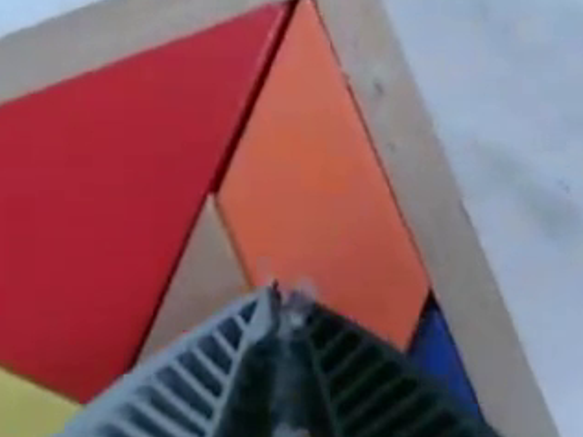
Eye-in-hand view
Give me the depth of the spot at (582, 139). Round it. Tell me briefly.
The range from the camera to the spot at (582, 139) is 0.12 meters.
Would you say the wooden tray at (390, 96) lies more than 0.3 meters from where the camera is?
nope
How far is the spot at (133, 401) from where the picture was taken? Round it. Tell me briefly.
Measured from the camera, the spot at (133, 401) is 0.10 meters away.
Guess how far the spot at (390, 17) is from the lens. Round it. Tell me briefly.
The estimated depth of the spot at (390, 17) from the camera is 0.12 meters.
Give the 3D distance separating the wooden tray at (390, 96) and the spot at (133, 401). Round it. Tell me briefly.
The wooden tray at (390, 96) and the spot at (133, 401) sit about 0.05 meters from each other.
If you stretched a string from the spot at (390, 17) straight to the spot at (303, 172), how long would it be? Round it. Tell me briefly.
The spot at (390, 17) and the spot at (303, 172) are 0.03 meters apart.
